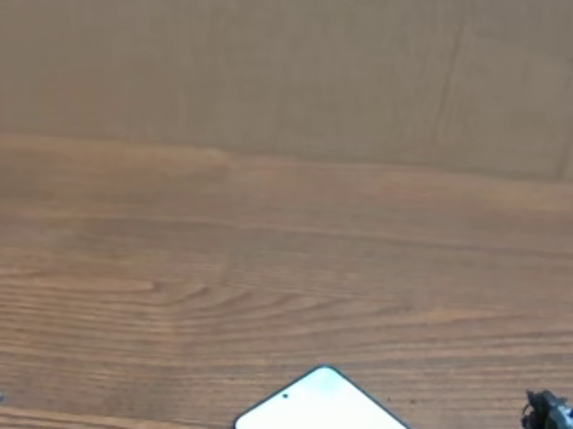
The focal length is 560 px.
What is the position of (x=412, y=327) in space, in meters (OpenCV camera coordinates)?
(0.086, 0.078, 0.386)

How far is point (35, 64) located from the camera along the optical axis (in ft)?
1.912

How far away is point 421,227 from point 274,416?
26.3 cm

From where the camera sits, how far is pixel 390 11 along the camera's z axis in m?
0.560

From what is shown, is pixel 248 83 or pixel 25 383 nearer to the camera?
pixel 25 383

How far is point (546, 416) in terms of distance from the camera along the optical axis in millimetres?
91

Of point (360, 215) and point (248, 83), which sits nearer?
point (360, 215)

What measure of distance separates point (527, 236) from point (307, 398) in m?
0.296

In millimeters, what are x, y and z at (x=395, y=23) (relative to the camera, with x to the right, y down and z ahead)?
(107, -189, 565)

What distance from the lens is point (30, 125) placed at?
0.612 m

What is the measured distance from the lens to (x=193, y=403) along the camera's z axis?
308mm

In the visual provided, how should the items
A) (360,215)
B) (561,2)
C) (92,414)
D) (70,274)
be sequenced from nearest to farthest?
(92,414), (70,274), (360,215), (561,2)

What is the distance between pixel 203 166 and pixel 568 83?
38.6cm

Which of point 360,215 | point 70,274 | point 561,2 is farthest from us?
point 561,2

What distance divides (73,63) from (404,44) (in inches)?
13.42

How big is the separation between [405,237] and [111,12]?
36.3 cm

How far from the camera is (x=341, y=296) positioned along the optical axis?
40.8 cm

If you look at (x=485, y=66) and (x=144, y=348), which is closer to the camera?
(x=144, y=348)

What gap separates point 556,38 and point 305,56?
0.250 metres

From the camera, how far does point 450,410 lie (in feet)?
1.060

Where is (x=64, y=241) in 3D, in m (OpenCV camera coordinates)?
(-0.175, 0.021, 0.436)

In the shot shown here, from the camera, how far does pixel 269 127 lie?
612 mm

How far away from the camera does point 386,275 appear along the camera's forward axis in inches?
17.25
